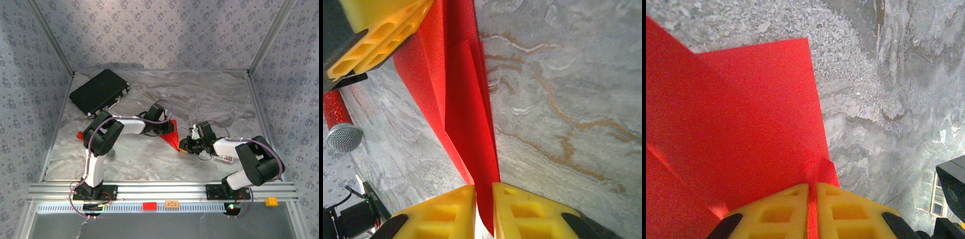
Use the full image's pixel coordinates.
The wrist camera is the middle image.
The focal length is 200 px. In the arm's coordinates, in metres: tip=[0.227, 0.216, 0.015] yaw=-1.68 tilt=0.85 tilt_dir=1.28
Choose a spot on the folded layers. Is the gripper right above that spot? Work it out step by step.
Folded layers: at (468, 110)
Where the gripper would land: (486, 192)
Offset right in the picture ≈ -0.013 m
Offset up in the picture ≈ 0.039 m
Picture right, in the arm's axes = (cos(yaw), sin(yaw)) = (cos(-1.68), sin(-1.68)) = (-0.109, -0.994)
Picture up, in the arm's axes = (-sin(yaw), cos(yaw)) = (0.994, -0.109)
Move = offset right × picture right + offset up × picture up = -0.013 × (-0.109, -0.994) + 0.039 × (0.994, -0.109) = (0.040, 0.009) m
Goal = tip + move = (0.227, 0.216) + (0.040, 0.009) = (0.267, 0.225) m
Distance to move = √(0.040² + 0.009²) = 0.041 m
Lined up (within 0.02 m)? 0.041 ≥ 0.02, so no
